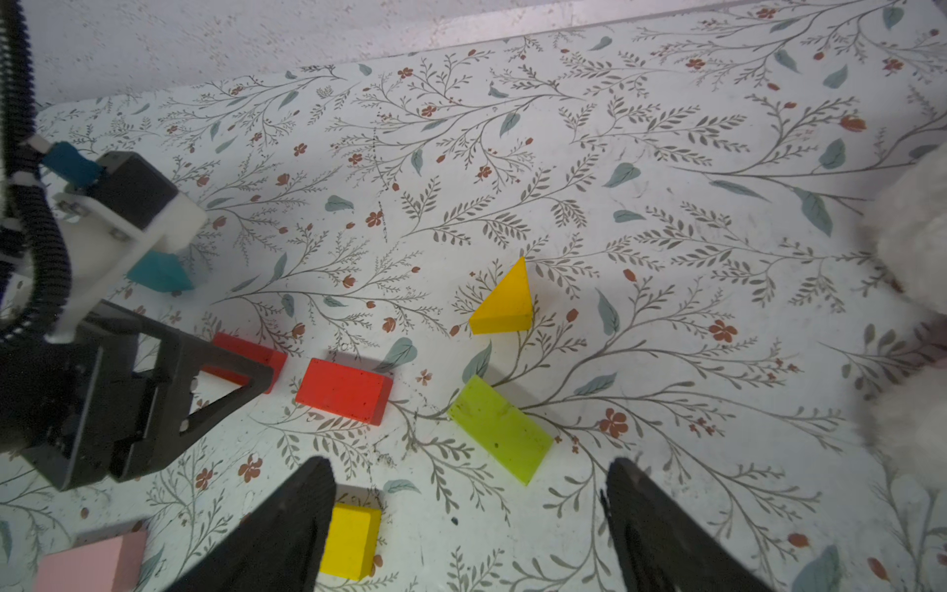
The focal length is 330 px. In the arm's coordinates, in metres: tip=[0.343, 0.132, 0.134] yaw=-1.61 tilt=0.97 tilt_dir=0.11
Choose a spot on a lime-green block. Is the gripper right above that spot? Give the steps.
Lime-green block: pixel (499, 427)
Where the gripper would land: (512, 481)
Gap right in the image ~ -0.004 m
Gap up in the image ~ 0.026 m
Image right, in the arm's axes = (cos(yaw), sin(yaw)) = (cos(-1.61), sin(-1.61)) = (-0.039, -0.999)
Image up, in the arm's axes = (-sin(yaw), cos(yaw)) = (0.999, -0.039)
Move = gap right * image right + gap up * image up = -0.004 * (-0.039, -0.999) + 0.026 * (0.999, -0.039) = (0.026, 0.003) m
Target = tip + move = (0.343, 0.132) + (0.026, 0.003) = (0.369, 0.135) m
Distance to move = sqrt(0.026**2 + 0.003**2) = 0.026 m
Lined up (within 0.02 m)? 0.026 >= 0.02, so no
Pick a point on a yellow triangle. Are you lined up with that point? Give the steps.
Yellow triangle: pixel (505, 302)
Where the gripper would land: (512, 481)
Gap right in the image ~ 0.003 m
Gap up in the image ~ 0.095 m
Image right, in the arm's axes = (cos(yaw), sin(yaw)) = (cos(-1.61), sin(-1.61)) = (-0.039, -0.999)
Image up, in the arm's axes = (-sin(yaw), cos(yaw)) = (0.999, -0.039)
Move = gap right * image right + gap up * image up = 0.003 * (-0.039, -0.999) + 0.095 * (0.999, -0.039) = (0.095, -0.007) m
Target = tip + move = (0.343, 0.132) + (0.095, -0.007) = (0.438, 0.125) m
Distance to move = sqrt(0.095**2 + (-0.007)**2) = 0.095 m
Lined up (within 0.02 m)? 0.095 >= 0.02, so no
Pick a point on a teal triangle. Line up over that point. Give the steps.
Teal triangle: pixel (158, 272)
Where the gripper would land: (512, 481)
Gap right in the image ~ -0.294 m
Gap up in the image ~ 0.146 m
Image right, in the arm's axes = (cos(yaw), sin(yaw)) = (cos(-1.61), sin(-1.61)) = (-0.039, -0.999)
Image up, in the arm's axes = (-sin(yaw), cos(yaw)) = (0.999, -0.039)
Move = gap right * image right + gap up * image up = -0.294 * (-0.039, -0.999) + 0.146 * (0.999, -0.039) = (0.157, 0.288) m
Target = tip + move = (0.343, 0.132) + (0.157, 0.288) = (0.500, 0.420) m
Distance to move = sqrt(0.157**2 + 0.288**2) = 0.328 m
Lined up before the move (within 0.02 m)? 0.328 >= 0.02, so no
